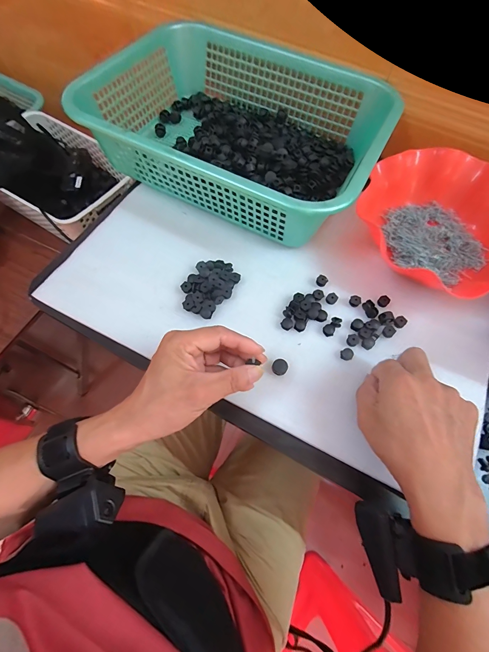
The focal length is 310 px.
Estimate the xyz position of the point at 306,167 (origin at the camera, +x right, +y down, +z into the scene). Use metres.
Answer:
(0.090, -0.229, 0.449)

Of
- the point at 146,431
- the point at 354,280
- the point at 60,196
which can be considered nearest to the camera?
the point at 146,431

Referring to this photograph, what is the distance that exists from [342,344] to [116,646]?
1.063ft

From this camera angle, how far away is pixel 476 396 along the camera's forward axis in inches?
13.53

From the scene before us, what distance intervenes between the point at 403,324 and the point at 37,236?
75.1 centimetres

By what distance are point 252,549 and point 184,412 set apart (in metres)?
0.268

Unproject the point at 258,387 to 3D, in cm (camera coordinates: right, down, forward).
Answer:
(1.6, 6.7, 34.1)

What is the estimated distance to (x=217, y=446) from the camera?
0.561 m

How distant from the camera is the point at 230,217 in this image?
417 mm

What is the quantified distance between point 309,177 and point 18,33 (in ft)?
3.375

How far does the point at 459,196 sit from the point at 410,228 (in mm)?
84

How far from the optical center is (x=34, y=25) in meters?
0.868

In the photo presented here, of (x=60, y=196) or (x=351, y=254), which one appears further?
(x=60, y=196)

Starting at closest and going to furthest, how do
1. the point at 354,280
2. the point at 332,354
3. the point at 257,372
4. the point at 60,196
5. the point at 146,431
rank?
the point at 146,431 → the point at 257,372 → the point at 332,354 → the point at 354,280 → the point at 60,196

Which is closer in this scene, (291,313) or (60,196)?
(291,313)

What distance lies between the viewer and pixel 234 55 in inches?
19.80

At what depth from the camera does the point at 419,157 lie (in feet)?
1.401

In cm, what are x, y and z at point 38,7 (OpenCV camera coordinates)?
(-55.7, -86.0, 84.1)

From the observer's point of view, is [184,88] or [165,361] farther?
[184,88]

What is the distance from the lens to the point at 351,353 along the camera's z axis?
35.5cm

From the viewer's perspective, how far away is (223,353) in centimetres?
31.4

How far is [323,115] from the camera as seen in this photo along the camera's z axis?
49.9cm

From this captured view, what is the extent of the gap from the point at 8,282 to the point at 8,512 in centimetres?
53.9
